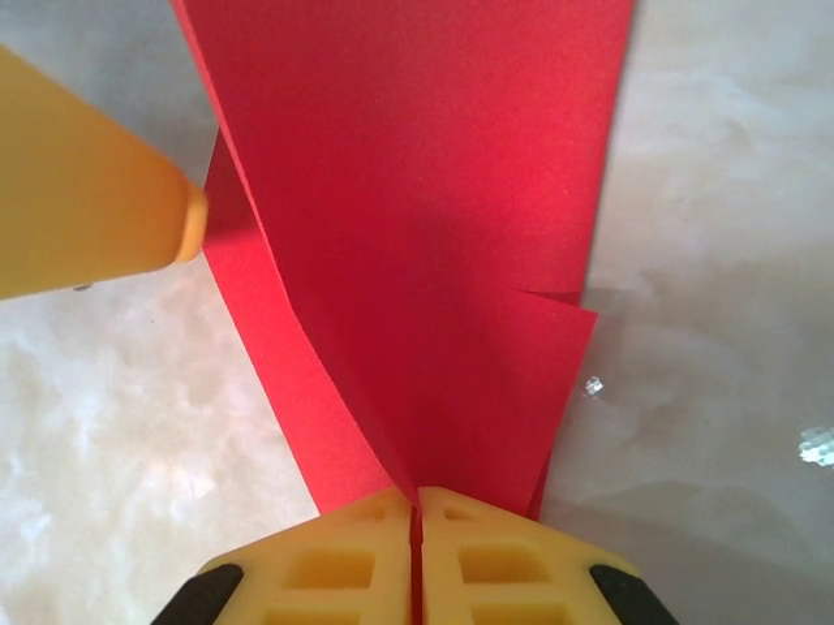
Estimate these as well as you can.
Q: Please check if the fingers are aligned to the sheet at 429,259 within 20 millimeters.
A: No.
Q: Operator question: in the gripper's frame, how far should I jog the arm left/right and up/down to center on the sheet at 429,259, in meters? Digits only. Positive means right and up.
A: [0.002, 0.040]
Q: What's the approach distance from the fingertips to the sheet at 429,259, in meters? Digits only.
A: 0.024
